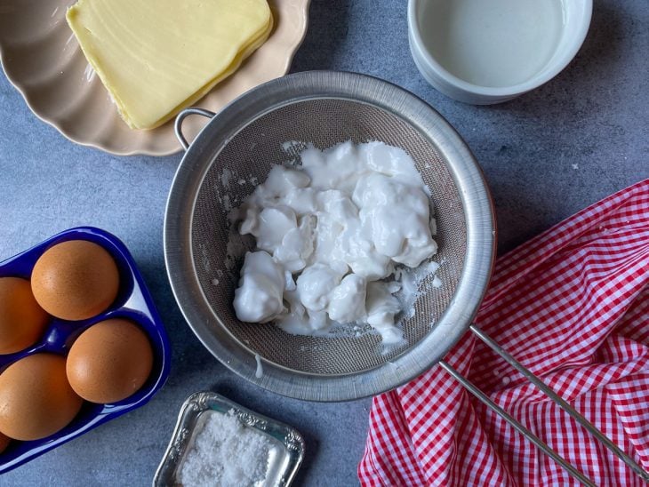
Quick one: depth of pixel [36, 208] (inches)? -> Around 18.7 in.
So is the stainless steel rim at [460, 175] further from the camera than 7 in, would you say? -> yes
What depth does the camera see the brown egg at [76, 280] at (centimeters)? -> 40.6 cm from the camera.
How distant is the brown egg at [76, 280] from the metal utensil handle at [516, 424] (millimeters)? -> Best guess: 227 mm.
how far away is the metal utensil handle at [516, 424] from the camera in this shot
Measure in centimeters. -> 36.8 cm from the camera.
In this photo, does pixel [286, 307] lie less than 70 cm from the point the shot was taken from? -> yes
